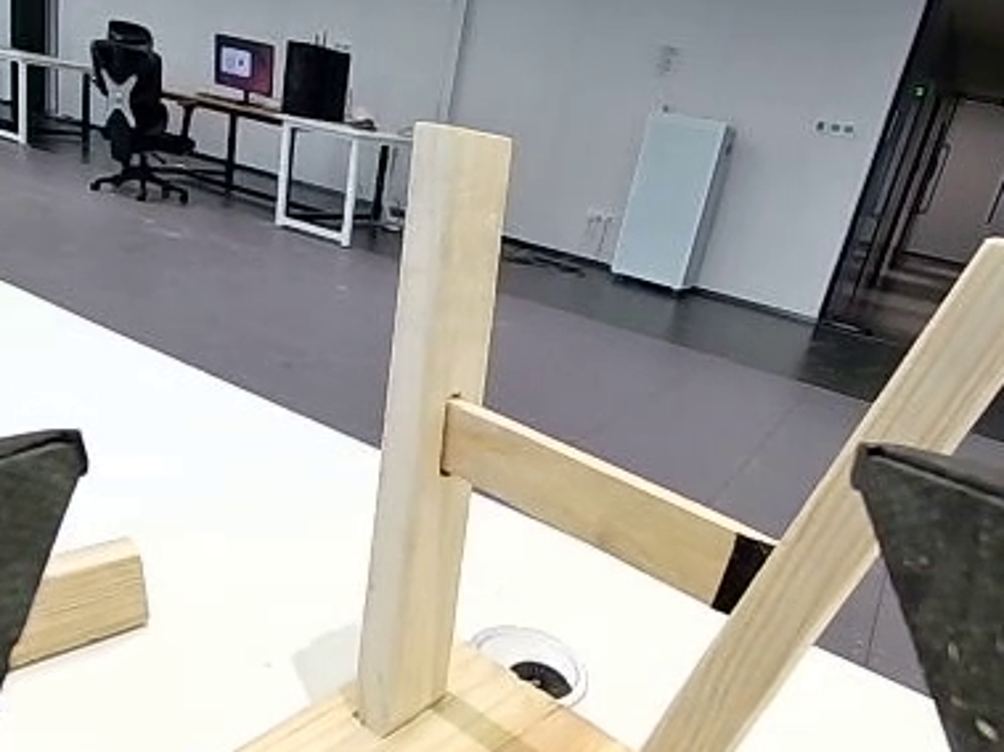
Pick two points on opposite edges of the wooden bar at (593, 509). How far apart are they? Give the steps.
Physical span ≈ 2.5 cm
Edge pixels: (581, 535), (615, 466)
Apparent span = √((615 − 581)² + (535 − 466)²) = 77 px
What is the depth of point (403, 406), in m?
0.275
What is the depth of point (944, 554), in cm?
8.0
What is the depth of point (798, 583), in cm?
20.4
